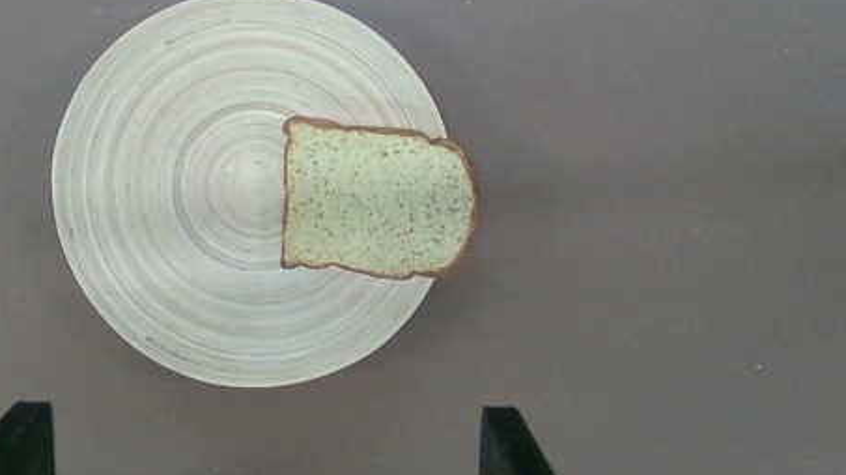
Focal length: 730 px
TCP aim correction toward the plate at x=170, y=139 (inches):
left by 4.0 and up by 1.3
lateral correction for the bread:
right
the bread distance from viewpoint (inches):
20.8
